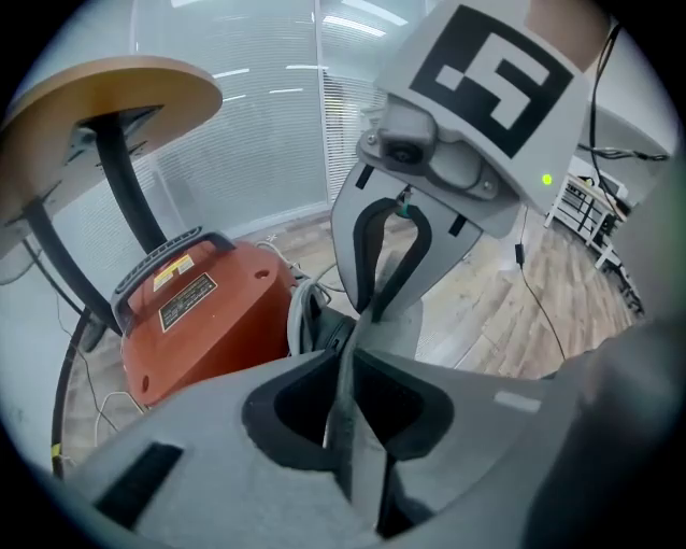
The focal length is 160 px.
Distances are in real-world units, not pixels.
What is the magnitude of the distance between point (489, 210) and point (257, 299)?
179 millimetres

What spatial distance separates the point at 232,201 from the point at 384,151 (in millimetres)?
1216

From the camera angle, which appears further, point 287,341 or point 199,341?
point 287,341

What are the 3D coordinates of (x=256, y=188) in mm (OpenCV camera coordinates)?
(-591, -582, 953)

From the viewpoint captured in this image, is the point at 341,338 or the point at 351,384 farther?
the point at 341,338

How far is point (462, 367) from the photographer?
0.43 metres

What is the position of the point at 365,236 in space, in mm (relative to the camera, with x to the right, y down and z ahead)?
(18, -31, 127)

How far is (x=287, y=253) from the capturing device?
89.8 cm

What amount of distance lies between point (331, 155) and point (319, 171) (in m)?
0.15

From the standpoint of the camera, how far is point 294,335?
12.5 cm

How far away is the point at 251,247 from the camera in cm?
16.9

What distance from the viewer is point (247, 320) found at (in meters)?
0.10

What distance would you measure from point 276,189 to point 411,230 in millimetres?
983

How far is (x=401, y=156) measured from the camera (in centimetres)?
8.2

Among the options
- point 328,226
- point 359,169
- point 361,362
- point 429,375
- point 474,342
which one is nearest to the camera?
point 429,375

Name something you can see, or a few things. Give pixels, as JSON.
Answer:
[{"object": "table", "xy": [108, 96]}]

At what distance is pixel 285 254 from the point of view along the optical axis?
894mm

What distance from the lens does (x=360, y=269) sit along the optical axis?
132 millimetres
